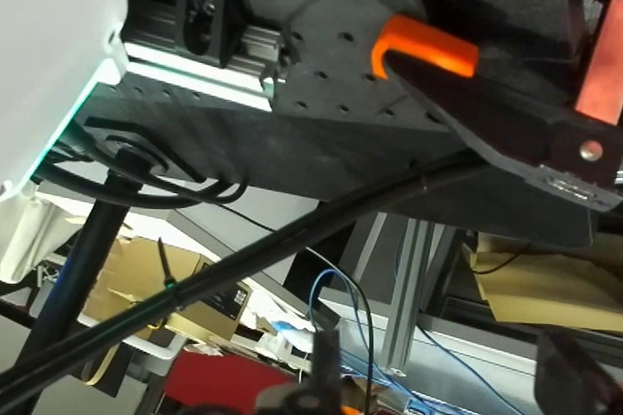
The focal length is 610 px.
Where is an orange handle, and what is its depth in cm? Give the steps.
Pixel: (427, 47)
Edges: (372, 47), (476, 45)
Size in the image = sqrt((476 - 372)**2 + (47 - 45)**2) = 104 px
Physical size ~ 3.7 cm
Depth = focal length * physical size / size in the image = 610 * 3.7 / 104 = 21.7 cm
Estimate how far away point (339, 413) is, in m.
0.121
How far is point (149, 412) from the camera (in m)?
3.328
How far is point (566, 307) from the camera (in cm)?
165.2
